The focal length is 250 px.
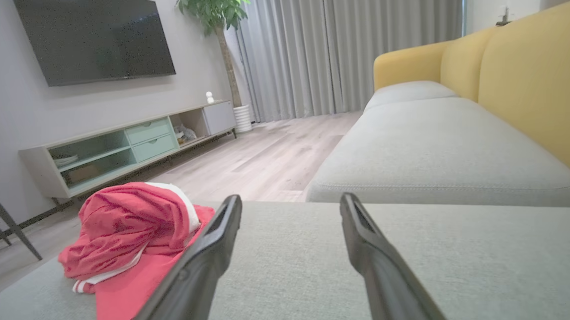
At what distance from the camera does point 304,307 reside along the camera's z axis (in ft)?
0.715

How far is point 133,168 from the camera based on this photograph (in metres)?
1.974

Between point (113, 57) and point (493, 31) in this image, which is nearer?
point (493, 31)

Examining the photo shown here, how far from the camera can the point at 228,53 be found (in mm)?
3318

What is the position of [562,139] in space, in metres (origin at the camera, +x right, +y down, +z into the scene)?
(0.663, -0.051, 0.553)

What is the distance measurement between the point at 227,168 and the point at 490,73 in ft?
5.665

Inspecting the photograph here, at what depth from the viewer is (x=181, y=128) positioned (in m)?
2.685

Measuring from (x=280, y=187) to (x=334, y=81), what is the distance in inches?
98.85

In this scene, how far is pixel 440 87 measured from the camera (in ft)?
5.801

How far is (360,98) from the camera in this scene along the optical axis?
345.4 cm

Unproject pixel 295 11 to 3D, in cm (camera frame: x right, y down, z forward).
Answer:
(14.6, -198.2, 342.4)

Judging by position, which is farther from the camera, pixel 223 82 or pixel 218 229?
pixel 223 82

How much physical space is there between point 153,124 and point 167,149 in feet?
0.806

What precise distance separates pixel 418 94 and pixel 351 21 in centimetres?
212.1

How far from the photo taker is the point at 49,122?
1787 mm

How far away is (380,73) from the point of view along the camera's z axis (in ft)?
8.524

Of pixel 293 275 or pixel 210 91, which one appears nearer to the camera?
pixel 293 275

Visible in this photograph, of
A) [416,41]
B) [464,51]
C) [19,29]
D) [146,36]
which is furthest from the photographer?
[416,41]

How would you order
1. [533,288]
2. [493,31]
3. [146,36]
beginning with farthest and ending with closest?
[146,36] → [493,31] → [533,288]

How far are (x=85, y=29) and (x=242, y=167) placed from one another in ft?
5.401

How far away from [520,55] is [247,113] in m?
2.942

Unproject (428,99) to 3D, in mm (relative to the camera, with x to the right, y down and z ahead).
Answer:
(804, -339, 1388)

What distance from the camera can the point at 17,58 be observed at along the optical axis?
5.390ft
